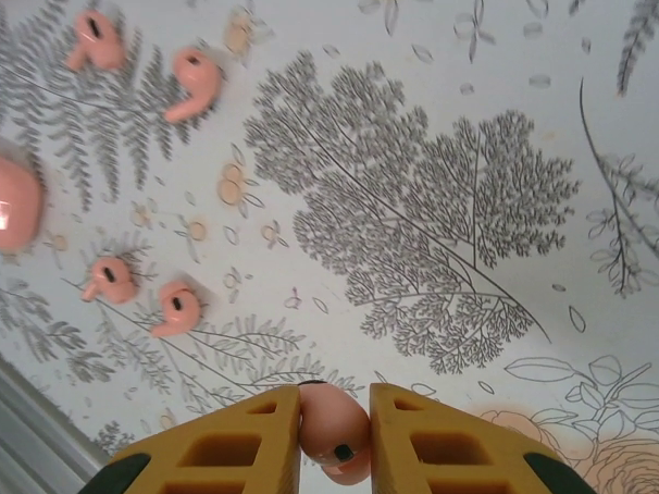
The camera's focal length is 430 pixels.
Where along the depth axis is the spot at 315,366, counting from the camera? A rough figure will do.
Estimated at 17 cm.
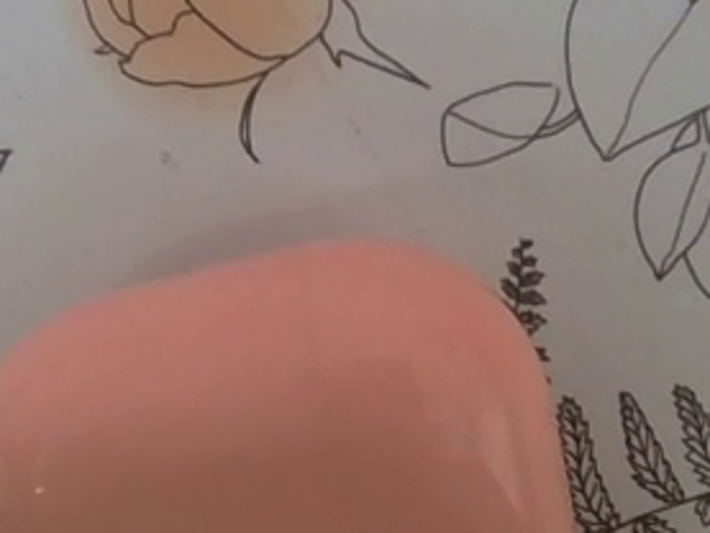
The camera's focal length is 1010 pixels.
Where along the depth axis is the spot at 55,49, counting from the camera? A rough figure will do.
Estimated at 8 cm.
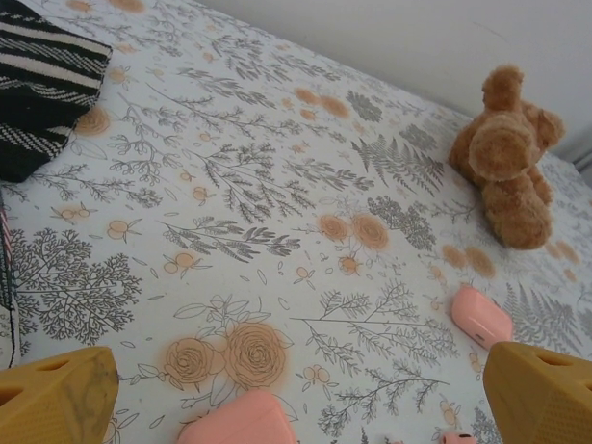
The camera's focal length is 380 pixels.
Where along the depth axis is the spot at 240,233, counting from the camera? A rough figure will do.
Estimated at 29 cm.
